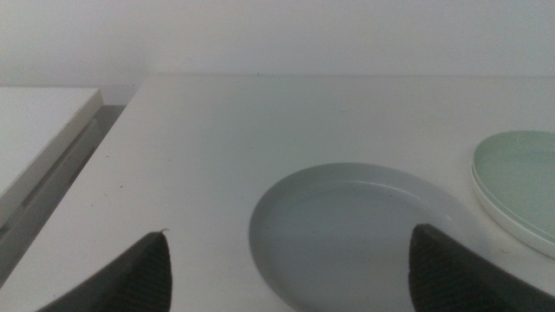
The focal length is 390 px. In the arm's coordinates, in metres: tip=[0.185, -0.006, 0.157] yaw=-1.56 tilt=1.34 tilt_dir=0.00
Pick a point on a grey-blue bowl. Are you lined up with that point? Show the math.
Grey-blue bowl: pixel (355, 226)
Going straight down, the gripper lands: below the picture
Gap right in the picture ~ 0.066 m
Gap up in the picture ~ 0.155 m
Picture right, in the arm's axes = (cos(yaw), sin(yaw)) = (cos(-1.56), sin(-1.56)) = (0.011, -1.000)
Picture up, in the arm's axes = (-sin(yaw), cos(yaw)) = (1.000, 0.011)
Move = gap right * picture right + gap up * picture up = 0.066 * (0.011, -1.000) + 0.155 * (1.000, 0.011) = (0.156, -0.064) m
Goal = tip + move = (0.185, -0.006) + (0.156, -0.064) = (0.341, -0.070) m
Distance to move = sqrt(0.156**2 + (-0.064)**2) = 0.169 m
Lined up (within 0.02 m)? 0.169 >= 0.02, so no
